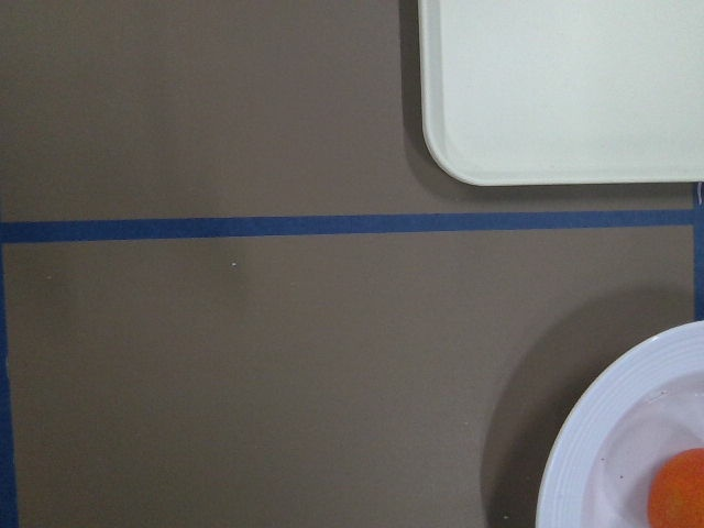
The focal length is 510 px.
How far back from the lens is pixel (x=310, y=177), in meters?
0.272 m.
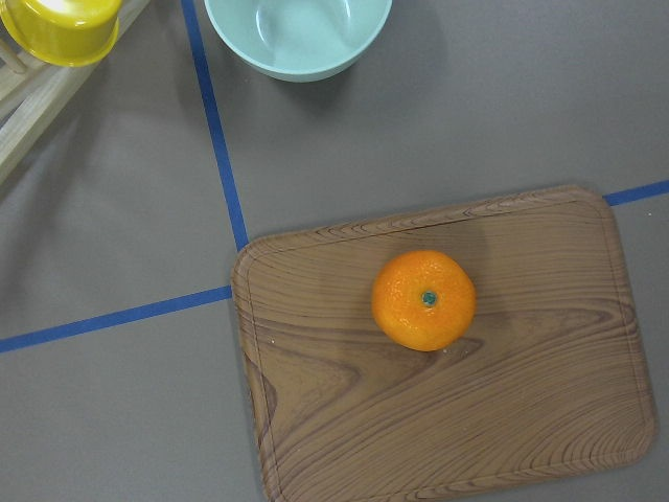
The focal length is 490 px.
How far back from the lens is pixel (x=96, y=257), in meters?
0.386 m.
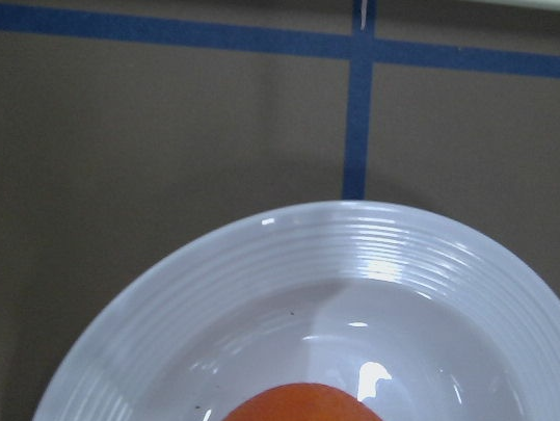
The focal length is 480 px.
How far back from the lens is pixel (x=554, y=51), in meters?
0.213 m.
